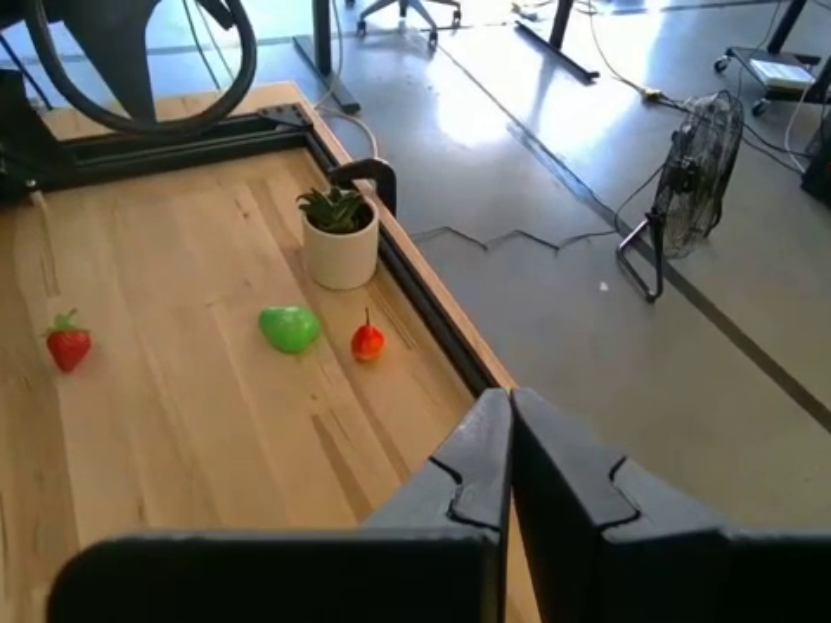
- Does the white potted plant @ column 338, row 215 stretch wider than 1 inch? Return a boolean.
- True
- What depth would a depth sensor at the camera report for the strawberry @ column 64, row 338? Measure in inches. A rough figure will do.
- About 19 inches from the camera.
- how far is it the white potted plant @ column 338, row 215 to the strawberry @ column 64, row 338
Measure in inches. A rough figure will do.
- Estimated: 10 inches.
- Not the pixel distance, the real one: how far is the pot @ column 341, row 253 from the green fruit @ column 288, row 326? Measure in inches. A rough figure will do.
- ~3 inches
